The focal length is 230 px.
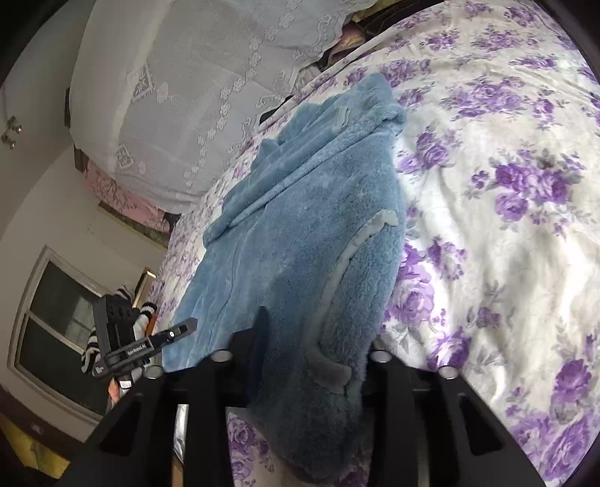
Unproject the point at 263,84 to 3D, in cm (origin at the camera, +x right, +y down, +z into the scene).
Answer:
(-11.9, -53.6, 57.3)

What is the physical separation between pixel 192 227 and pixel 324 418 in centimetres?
88.1

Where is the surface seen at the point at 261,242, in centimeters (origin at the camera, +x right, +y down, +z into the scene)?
(-3.7, -1.3, 21.4)

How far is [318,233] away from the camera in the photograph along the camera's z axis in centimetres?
14.8

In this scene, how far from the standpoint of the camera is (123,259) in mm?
1507

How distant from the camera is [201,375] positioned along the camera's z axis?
0.219ft

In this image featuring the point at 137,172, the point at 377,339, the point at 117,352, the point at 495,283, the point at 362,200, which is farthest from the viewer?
the point at 137,172

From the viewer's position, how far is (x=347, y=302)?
0.088m

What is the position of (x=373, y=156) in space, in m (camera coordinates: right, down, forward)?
(0.050, -0.069, 0.145)

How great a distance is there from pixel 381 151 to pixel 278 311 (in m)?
0.130

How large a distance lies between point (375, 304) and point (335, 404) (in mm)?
41

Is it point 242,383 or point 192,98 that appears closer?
point 242,383

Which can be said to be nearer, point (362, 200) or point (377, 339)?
point (377, 339)

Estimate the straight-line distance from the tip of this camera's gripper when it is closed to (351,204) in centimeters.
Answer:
7.2

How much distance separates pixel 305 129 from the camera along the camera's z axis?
31.3cm

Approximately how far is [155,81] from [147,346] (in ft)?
2.971

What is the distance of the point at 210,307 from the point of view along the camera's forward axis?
9.61 inches

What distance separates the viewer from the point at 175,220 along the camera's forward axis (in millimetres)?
1449

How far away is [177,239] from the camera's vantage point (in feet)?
3.553

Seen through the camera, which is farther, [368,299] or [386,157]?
[386,157]

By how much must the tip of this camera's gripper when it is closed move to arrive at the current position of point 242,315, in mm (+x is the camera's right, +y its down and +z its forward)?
(-46, 9, 39)

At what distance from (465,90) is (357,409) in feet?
0.759

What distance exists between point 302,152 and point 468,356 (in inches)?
9.46

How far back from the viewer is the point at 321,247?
0.443 feet

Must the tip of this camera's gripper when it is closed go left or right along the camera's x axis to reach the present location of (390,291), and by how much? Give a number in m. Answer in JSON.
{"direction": "right", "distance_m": 0.035}

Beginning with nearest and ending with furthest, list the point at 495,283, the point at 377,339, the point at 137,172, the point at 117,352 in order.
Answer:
the point at 495,283 → the point at 377,339 → the point at 117,352 → the point at 137,172

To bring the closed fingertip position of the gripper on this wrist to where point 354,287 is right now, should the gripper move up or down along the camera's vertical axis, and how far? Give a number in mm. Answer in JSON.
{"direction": "up", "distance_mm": 24}
